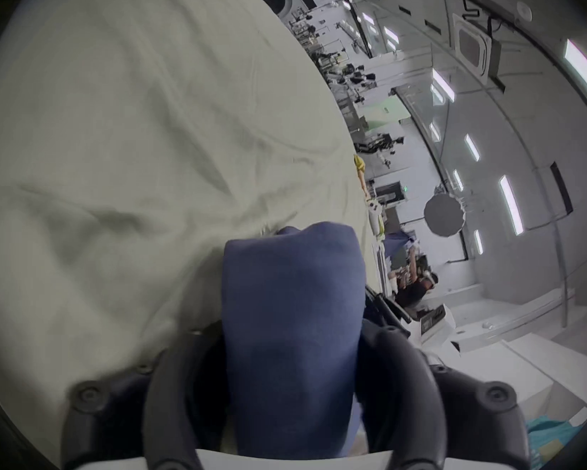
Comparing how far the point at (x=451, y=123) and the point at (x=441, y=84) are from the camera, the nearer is the point at (x=441, y=84).
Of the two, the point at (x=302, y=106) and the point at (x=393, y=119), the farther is the point at (x=393, y=119).
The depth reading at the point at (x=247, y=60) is 0.17 m.
